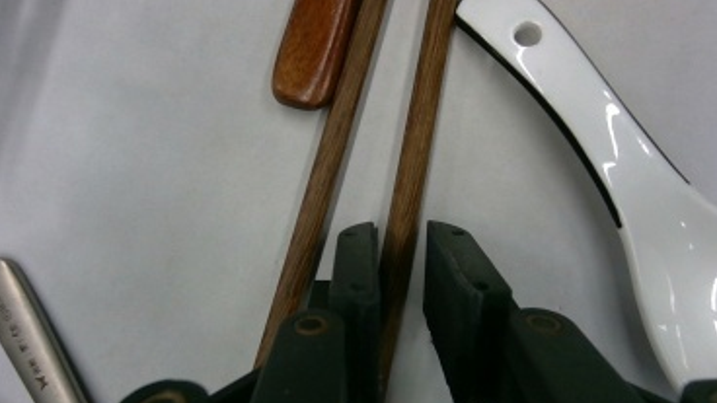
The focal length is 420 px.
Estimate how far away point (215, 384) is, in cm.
11.2
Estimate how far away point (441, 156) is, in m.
0.109
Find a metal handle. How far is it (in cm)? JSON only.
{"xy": [26, 335], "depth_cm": 11.2}
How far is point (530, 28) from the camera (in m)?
0.101
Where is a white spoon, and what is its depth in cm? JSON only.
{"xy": [655, 219], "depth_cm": 9.8}
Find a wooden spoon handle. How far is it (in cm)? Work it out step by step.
Location: (312, 47)
Edge pixels: (283, 38), (343, 56)
Apparent size = √((343 − 283)² + (56 − 38)²) = 63 px
Physical size ≈ 1.6 cm
Depth = focal length × physical size ÷ apparent size = 420 × 1.6 ÷ 63 = 10.7 cm
